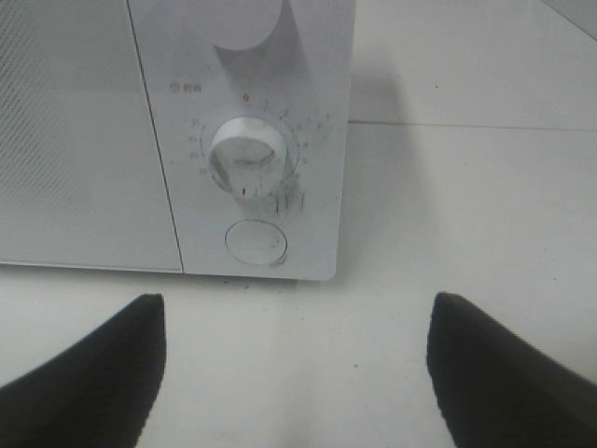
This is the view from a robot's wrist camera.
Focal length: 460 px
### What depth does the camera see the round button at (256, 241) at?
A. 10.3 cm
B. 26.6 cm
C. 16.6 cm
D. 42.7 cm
B. 26.6 cm

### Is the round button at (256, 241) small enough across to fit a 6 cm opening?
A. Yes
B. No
A. Yes

